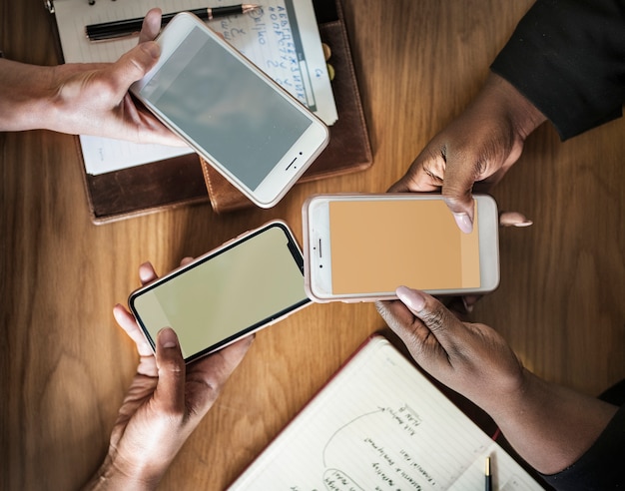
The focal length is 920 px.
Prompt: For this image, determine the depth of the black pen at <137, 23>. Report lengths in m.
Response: ~0.719 meters

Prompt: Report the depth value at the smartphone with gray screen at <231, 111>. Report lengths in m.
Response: ~0.694 meters

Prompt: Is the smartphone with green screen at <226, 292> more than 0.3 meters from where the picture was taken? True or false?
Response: true

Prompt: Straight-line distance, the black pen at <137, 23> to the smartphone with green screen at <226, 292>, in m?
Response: ~0.222 meters

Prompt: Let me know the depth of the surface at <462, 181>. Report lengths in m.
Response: ~0.680 meters

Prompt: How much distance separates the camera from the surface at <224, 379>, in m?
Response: ~0.712 meters

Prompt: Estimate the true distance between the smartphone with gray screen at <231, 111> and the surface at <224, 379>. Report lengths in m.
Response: ~0.207 meters

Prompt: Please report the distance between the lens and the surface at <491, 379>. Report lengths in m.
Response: ~0.655 meters

